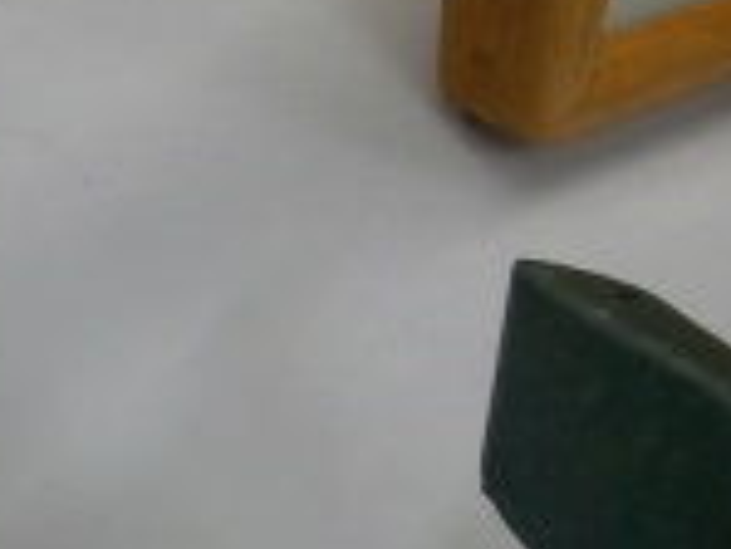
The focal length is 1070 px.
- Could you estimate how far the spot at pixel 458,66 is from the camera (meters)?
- That's 0.170 m.
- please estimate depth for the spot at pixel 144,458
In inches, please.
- It's roughly 5.0 in from the lens.
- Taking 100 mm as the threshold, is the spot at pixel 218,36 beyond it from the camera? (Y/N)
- Y
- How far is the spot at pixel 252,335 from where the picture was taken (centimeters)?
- 14.4 cm, roughly.
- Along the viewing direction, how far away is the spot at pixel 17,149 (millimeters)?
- Around 150 mm.
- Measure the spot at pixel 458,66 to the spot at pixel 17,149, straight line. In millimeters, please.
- Looks like 67 mm.
